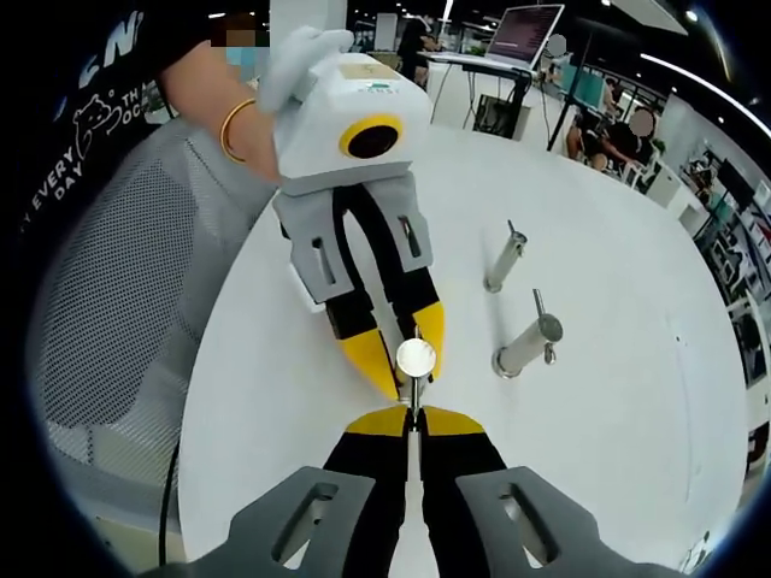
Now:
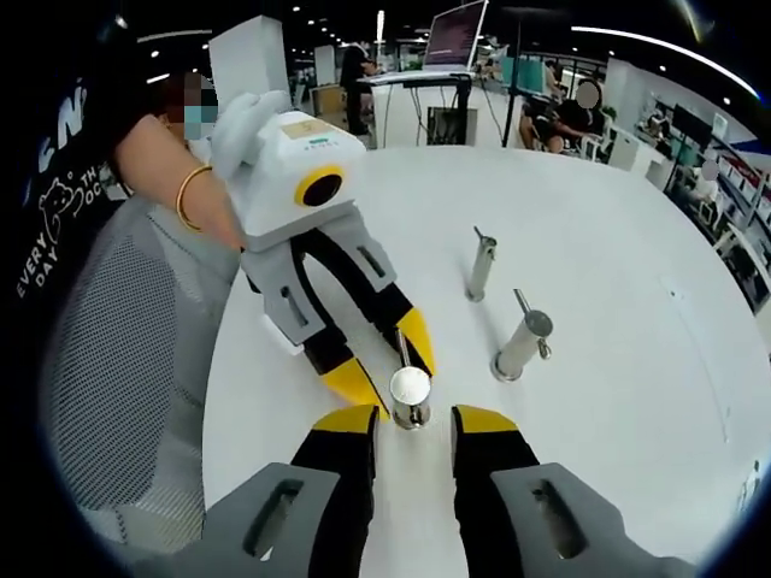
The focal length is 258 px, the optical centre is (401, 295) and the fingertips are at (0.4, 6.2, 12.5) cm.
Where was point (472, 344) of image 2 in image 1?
[480, 334]
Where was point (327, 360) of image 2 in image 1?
[347, 325]
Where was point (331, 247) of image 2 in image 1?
[373, 209]
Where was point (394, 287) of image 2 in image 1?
[426, 272]
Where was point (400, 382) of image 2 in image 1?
[406, 352]
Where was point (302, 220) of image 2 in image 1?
[346, 172]
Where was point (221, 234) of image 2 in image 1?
[260, 169]
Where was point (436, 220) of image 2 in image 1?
[472, 206]
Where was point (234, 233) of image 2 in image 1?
[272, 170]
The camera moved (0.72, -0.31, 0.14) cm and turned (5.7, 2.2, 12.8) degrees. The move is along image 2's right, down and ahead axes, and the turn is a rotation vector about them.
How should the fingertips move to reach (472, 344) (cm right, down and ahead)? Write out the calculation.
Same point in image 1: (480, 334)
Lens distortion: small
Corrected for the turn = (480, 334) rotated by (-5.7, -2.2, -12.8) degrees = (480, 342)
Shift in x = 480 - 472 = 8 px, too small to triangulate
Estimated depth ≈ 20.0 cm
Right of the camera ≈ 5.8 cm
Down from the camera ≈ 4.0 cm
Offset = (right, down, depth) - fingertips = (5.8, 4.0, 20.0) - (0.4, 6.2, 12.5) = (5.4, -2.2, 7.5) cm
Is that point where the fingertips would close? no
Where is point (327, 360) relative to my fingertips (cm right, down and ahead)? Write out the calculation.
Same point in image 1: (347, 325)
Lens distortion: too large to triangulate
Estimated depth ≈ 13.5 cm
Right of the camera ≈ -4.1 cm
Down from the camera ≈ 3.6 cm
Offset = (right, down, depth) - fingertips = (-4.1, 3.6, 13.5) - (0.4, 6.2, 12.5) = (-4.5, -2.6, 1.0) cm
Is that point where the fingertips would close? no
